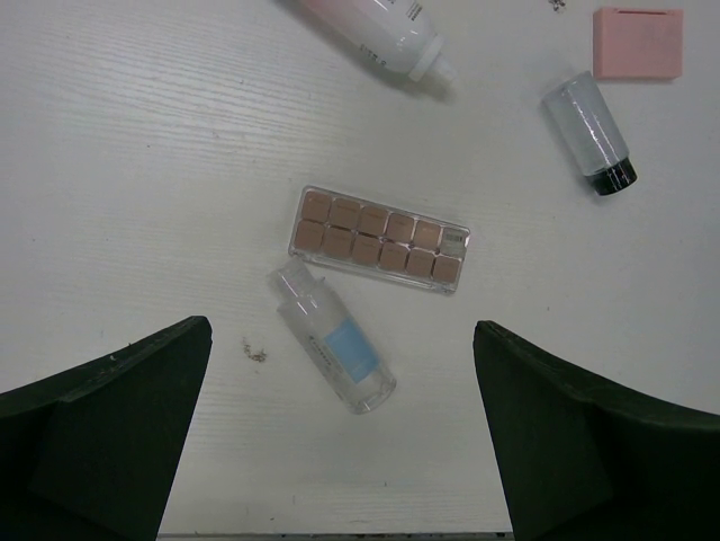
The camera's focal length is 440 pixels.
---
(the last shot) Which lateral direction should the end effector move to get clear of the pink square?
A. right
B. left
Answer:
B
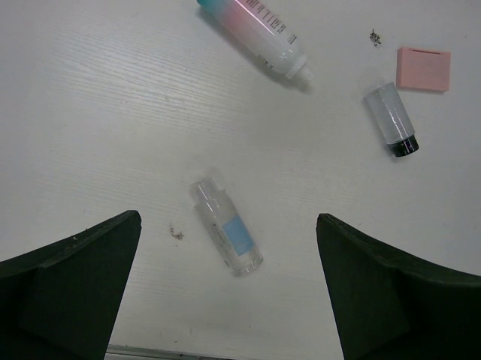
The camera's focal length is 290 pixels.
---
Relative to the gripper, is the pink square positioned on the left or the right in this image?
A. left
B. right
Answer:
B
